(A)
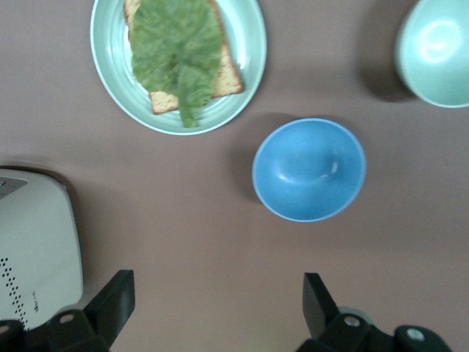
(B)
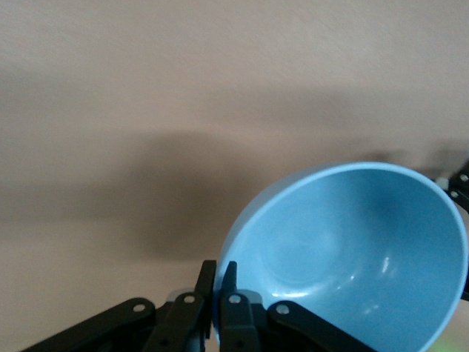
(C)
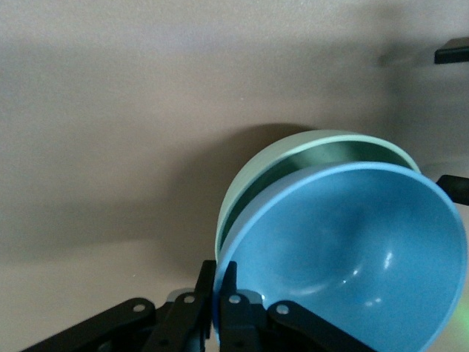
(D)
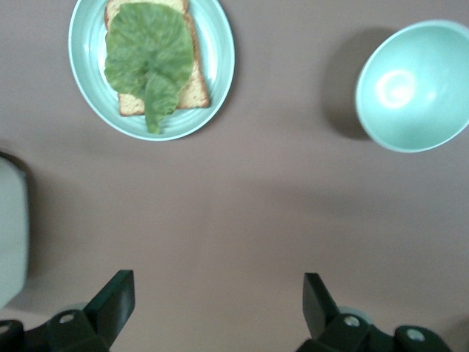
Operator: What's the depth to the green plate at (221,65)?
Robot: 13.9 inches
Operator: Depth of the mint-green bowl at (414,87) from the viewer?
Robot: 13.6 inches
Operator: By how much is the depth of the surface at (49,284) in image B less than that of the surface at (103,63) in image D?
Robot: 2.8 inches
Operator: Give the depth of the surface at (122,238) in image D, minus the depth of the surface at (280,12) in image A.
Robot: 4.6 inches
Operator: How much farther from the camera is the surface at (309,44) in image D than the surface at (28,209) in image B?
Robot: 3.5 inches
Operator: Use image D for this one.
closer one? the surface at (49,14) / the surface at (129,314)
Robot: the surface at (129,314)
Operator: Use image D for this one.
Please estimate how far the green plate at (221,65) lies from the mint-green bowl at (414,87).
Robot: 9.4 inches
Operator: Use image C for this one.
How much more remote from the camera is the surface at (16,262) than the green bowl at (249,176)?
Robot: 2.0 inches
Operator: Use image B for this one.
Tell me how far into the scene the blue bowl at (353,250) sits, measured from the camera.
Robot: 7.3 inches
